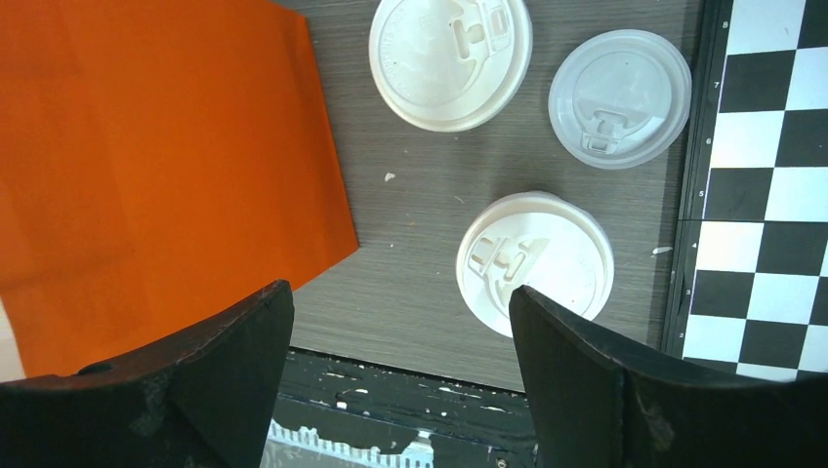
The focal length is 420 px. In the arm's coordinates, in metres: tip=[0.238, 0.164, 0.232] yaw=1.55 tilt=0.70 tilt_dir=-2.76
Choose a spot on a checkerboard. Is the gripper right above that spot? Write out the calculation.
Checkerboard: pixel (751, 329)
Going straight down, the gripper lands at: (487, 202)
Offset right in the image ≈ 0.196 m
Offset up in the image ≈ -0.081 m
Image right, in the arm's axes = (cos(yaw), sin(yaw)) = (cos(1.55), sin(1.55)) = (0.021, 1.000)
Image up, in the arm's axes = (-sin(yaw), cos(yaw)) = (-1.000, 0.021)
Move = offset right × image right + offset up × image up = 0.196 × (0.021, 1.000) + (-0.081) × (-1.000, 0.021) = (0.085, 0.194) m
Goal = tip + move = (0.238, 0.164) + (0.085, 0.194) = (0.323, 0.358) m
Length of the move = √(0.085² + 0.194²) = 0.212 m
Lined up (within 0.02 m)? 0.212 ≥ 0.02, so no
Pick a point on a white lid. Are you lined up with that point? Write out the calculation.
White lid: pixel (449, 46)
Going straight down, the gripper lands at: (487, 202)
Offset right in the image ≈ -0.007 m
Offset up in the image ≈ 0.100 m
Image right, in the arm's axes = (cos(yaw), sin(yaw)) = (cos(1.55), sin(1.55)) = (0.021, 1.000)
Image up, in the arm's axes = (-sin(yaw), cos(yaw)) = (-1.000, 0.021)
Move = offset right × image right + offset up × image up = -0.007 × (0.021, 1.000) + 0.100 × (-1.000, 0.021) = (-0.100, -0.005) m
Goal = tip + move = (0.238, 0.164) + (-0.100, -0.005) = (0.138, 0.159) m
Length of the move = √((-0.100)² + (-0.005)²) = 0.100 m
Lined up (within 0.02 m)? 0.100 ≥ 0.02, so no
